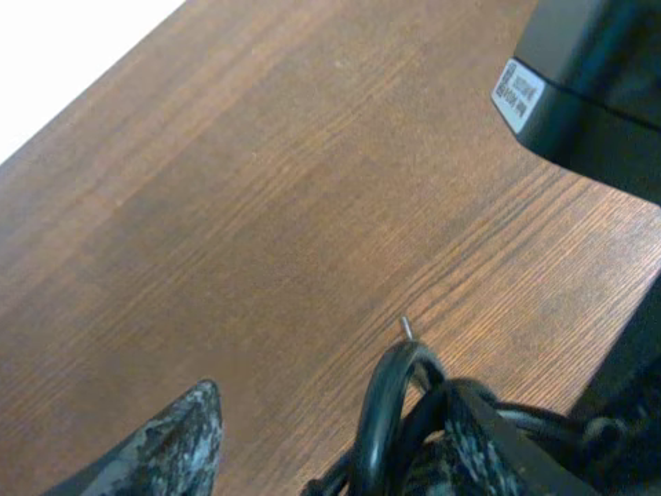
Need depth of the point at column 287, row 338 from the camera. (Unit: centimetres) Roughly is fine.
34 centimetres
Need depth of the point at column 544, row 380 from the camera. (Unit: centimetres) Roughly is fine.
29 centimetres
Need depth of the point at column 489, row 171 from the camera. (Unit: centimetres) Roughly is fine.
34 centimetres
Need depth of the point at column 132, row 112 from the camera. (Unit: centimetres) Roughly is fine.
44 centimetres
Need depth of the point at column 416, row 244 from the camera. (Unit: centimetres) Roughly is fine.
34 centimetres
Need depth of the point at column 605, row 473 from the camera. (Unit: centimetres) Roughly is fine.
9 centimetres
